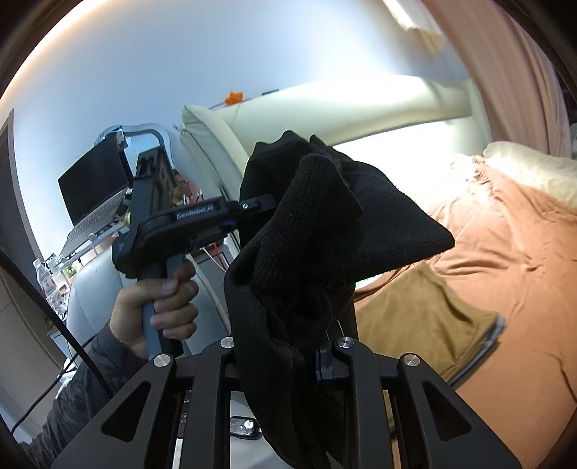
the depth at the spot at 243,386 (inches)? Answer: 2.7 in
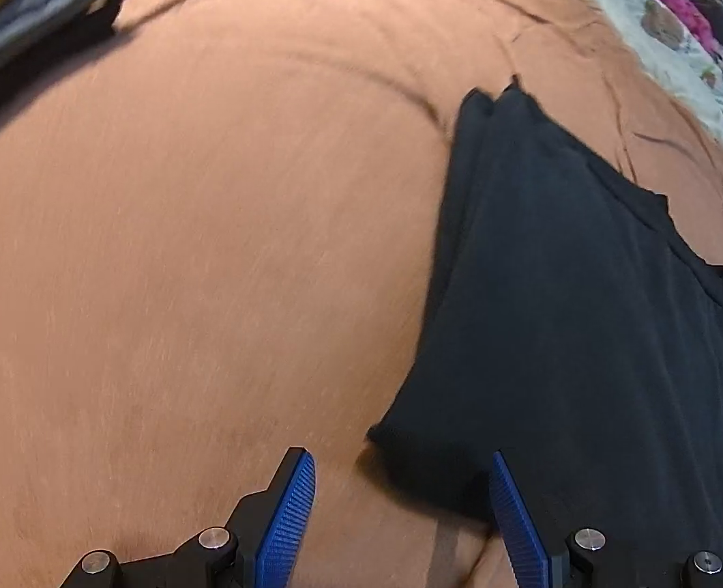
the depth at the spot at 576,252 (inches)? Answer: 9.1 in
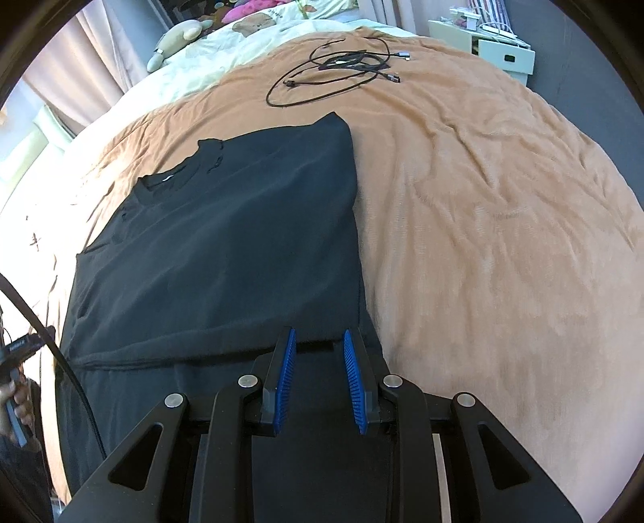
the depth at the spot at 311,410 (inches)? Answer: 5.8 in
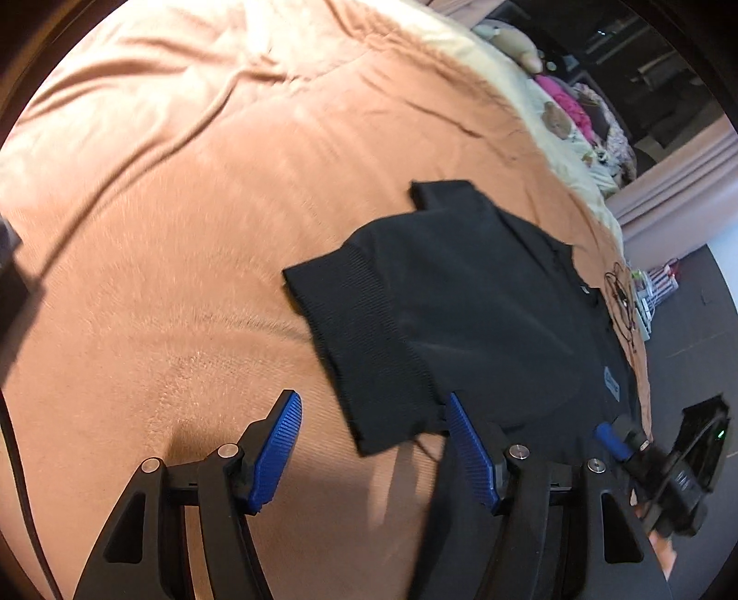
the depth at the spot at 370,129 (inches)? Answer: 10.0 in
